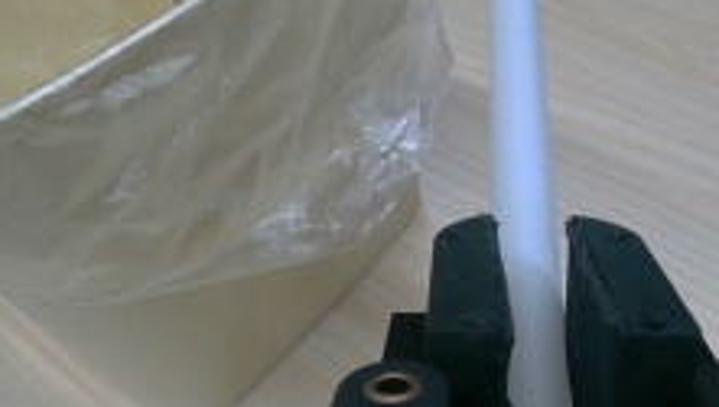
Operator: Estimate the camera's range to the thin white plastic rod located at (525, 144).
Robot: 14 cm.
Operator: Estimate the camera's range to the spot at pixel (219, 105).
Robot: 17 cm.
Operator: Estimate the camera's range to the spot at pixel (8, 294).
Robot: 19 cm.
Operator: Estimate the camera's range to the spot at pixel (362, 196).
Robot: 21 cm.
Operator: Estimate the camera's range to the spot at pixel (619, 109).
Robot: 32 cm.
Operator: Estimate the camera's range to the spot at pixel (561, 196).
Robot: 29 cm.
